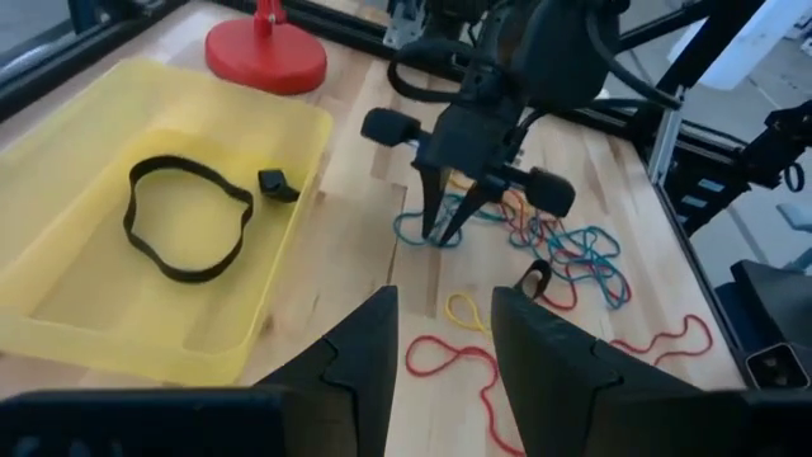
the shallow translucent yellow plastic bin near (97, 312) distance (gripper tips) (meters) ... 0.277
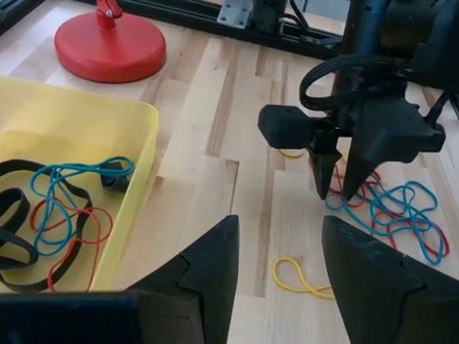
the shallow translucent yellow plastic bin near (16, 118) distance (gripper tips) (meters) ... 0.358
